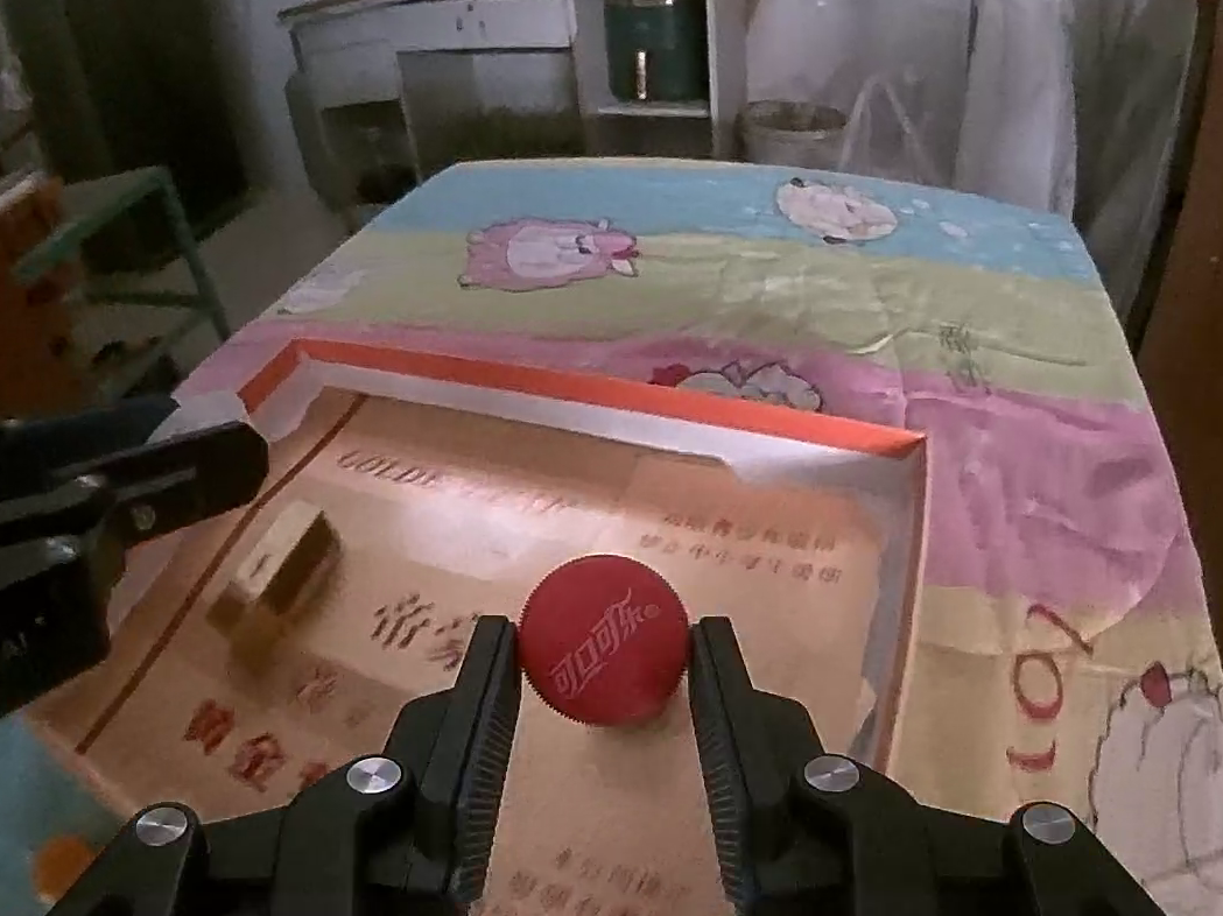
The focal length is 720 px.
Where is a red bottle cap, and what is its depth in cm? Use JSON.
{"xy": [604, 640], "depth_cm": 11.2}
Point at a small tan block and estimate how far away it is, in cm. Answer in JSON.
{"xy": [279, 572], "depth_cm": 24.1}
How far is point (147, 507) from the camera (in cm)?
11.9
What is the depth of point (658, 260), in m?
0.43
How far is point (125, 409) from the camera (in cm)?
14.9
